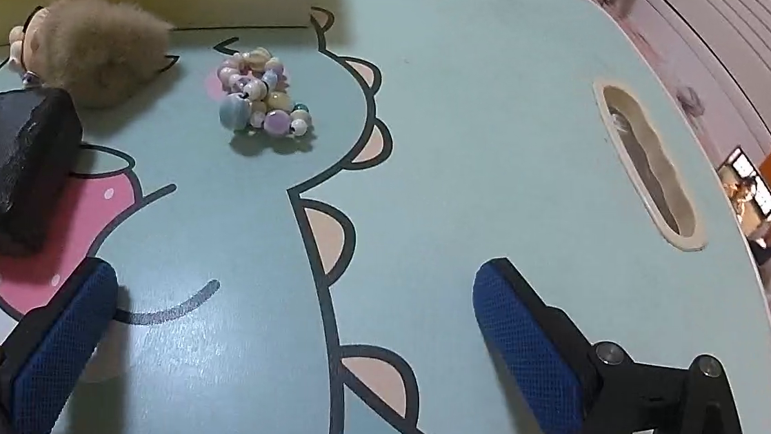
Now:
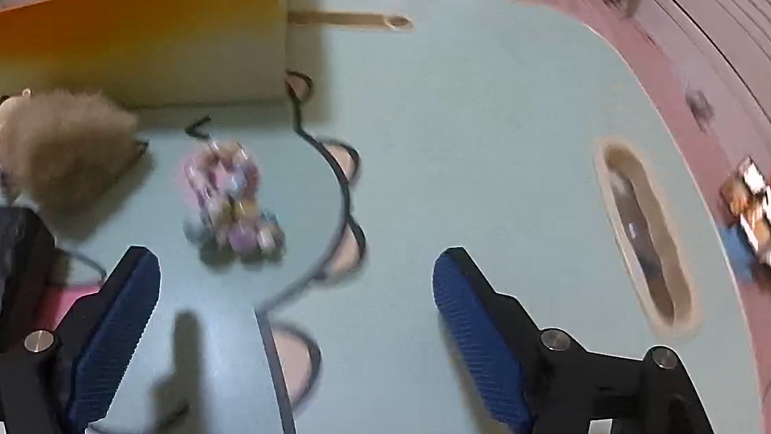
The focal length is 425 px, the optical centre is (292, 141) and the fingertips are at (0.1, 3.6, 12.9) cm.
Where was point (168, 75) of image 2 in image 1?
out of view
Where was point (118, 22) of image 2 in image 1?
out of view
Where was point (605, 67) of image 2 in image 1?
[601, 31]
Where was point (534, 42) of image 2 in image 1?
[535, 5]
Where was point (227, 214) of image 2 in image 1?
[262, 100]
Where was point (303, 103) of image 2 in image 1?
[325, 30]
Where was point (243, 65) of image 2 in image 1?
out of view
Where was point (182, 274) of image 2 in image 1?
[213, 161]
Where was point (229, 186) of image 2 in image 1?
[263, 80]
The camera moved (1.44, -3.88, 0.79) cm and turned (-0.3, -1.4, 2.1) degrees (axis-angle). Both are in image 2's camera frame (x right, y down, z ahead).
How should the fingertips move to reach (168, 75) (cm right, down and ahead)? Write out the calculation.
In image 1: out of view, so can't triangulate
Depth ≈ 18.0 cm
Right of the camera ≈ -5.5 cm
Down from the camera ≈ -2.9 cm
Offset = (right, down, depth) - fingertips = (-5.5, -2.9, 18.0) - (0.1, 3.6, 12.9) = (-5.6, -6.5, 5.1) cm
Between the fingers? no
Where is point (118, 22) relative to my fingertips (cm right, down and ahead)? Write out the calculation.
In image 1: out of view, so can't triangulate
Depth ≈ 15.8 cm
Right of the camera ≈ -7.1 cm
Down from the camera ≈ -4.9 cm
Offset = (right, down, depth) - fingertips = (-7.1, -4.9, 15.8) - (0.1, 3.6, 12.9) = (-7.2, -8.5, 2.9) cm
Between the fingers? no
